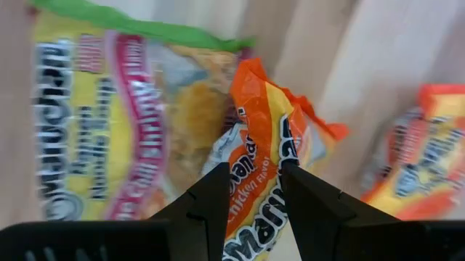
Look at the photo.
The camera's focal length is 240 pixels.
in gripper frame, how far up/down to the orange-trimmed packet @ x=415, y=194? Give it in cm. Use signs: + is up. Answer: -4.7
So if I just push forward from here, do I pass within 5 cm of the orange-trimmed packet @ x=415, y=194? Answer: No.
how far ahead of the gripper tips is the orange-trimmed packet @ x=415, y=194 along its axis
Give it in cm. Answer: 5.1
